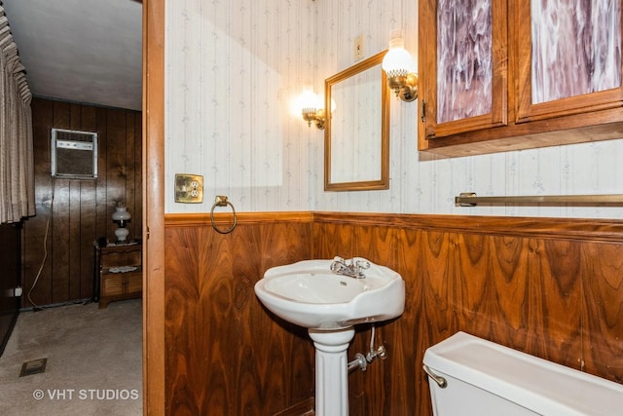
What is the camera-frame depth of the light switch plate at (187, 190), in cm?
141.0
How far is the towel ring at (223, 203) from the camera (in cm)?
150.6
